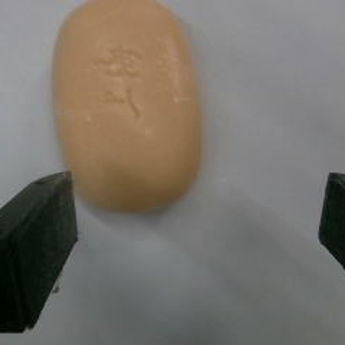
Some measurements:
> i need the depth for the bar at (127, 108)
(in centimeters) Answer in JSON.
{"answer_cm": 11.0}
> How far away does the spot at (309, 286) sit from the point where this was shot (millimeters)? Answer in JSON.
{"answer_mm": 124}
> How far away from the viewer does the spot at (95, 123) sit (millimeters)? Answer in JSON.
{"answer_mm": 110}
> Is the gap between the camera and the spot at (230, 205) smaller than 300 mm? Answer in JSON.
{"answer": true}
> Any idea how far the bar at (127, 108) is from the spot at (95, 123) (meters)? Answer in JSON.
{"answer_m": 0.012}
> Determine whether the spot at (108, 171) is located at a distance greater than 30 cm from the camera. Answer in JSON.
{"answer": false}
